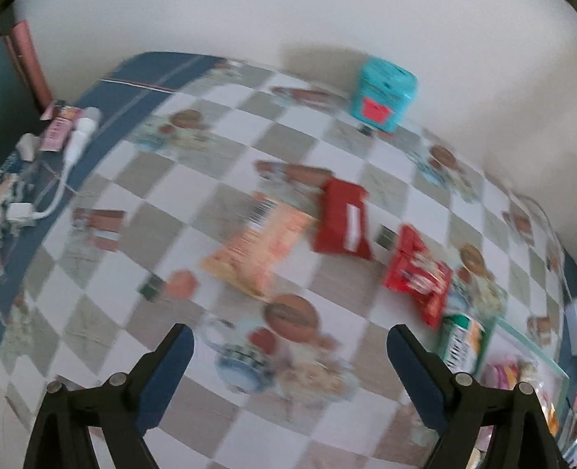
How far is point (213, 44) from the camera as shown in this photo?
0.394 meters

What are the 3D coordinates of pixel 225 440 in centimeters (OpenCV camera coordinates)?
(-5.5, 17.5, 15.9)

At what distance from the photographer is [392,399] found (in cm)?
18.7

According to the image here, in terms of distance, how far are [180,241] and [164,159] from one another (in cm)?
12.2

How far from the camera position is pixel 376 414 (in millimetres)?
180

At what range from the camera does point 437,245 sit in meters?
0.266

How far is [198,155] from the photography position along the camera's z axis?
11.28 inches

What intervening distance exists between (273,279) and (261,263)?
4.0cm

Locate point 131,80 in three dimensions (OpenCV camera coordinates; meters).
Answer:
(-0.317, -0.324, 0.372)

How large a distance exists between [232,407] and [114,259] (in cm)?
18.8

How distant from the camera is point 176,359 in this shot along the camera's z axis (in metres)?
0.084

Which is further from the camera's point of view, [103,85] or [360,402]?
[103,85]

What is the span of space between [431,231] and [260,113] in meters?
0.277

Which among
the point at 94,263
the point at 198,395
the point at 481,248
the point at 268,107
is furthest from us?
the point at 268,107

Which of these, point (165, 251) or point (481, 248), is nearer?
point (165, 251)

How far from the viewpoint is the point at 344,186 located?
0.253 metres

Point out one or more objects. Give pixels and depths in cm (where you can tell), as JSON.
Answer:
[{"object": "green-and-white packet", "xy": [462, 341], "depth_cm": 19.1}, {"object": "tray", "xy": [536, 347]}, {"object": "bright red packet", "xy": [417, 275], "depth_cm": 20.1}, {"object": "dark red packet", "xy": [343, 221], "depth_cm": 23.3}, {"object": "teal box", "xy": [384, 94], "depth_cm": 28.3}, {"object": "orange packet", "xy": [257, 250], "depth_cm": 19.8}]

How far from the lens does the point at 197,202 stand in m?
0.257
